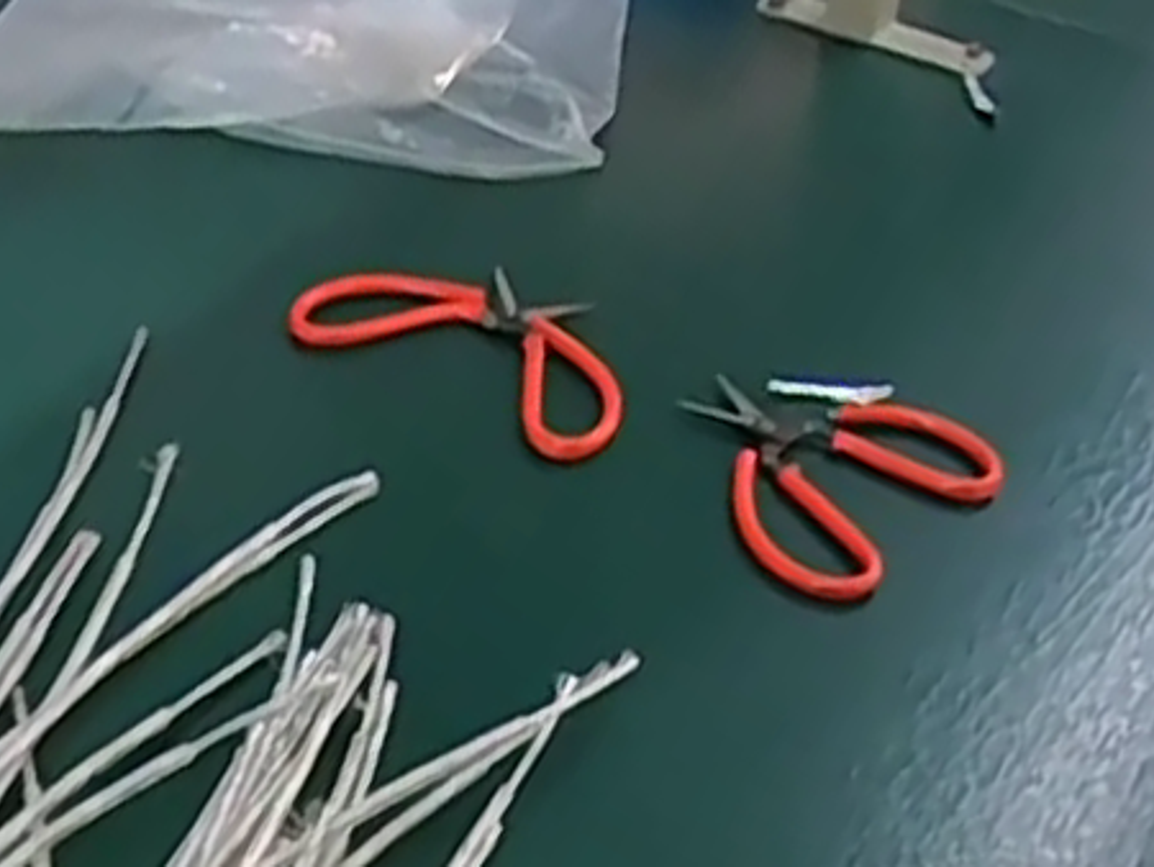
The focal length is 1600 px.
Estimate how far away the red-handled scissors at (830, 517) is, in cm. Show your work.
Opposite edges: (680, 407), (1001, 457)
Actual size parallel to the image plane ≈ 11.6 cm
Apparent size = √((1001 − 680)² + (457 − 407)²) = 325 px
Distance from the camera = focal length × actual size ÷ apparent size = 1600 × 11.6 ÷ 325 = 57.1 cm
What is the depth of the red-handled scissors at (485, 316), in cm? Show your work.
Opposite edges: (311, 286), (619, 429)
Actual size parallel to the image plane ≈ 13.1 cm
Apparent size = √((619 − 311)² + (429 − 286)²) = 340 px
Distance from the camera = focal length × actual size ÷ apparent size = 1600 × 13.1 ÷ 340 = 61.6 cm
